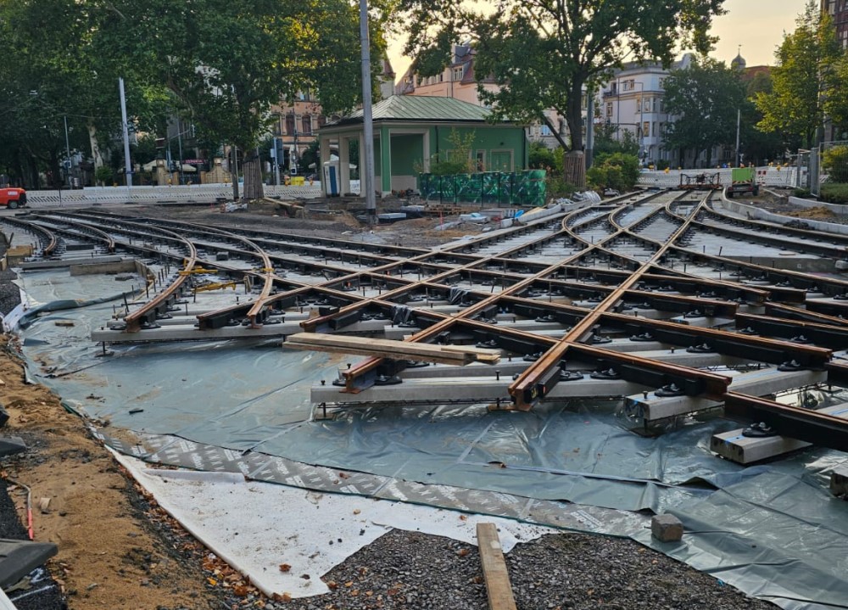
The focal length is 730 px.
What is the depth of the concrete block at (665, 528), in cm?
401.2
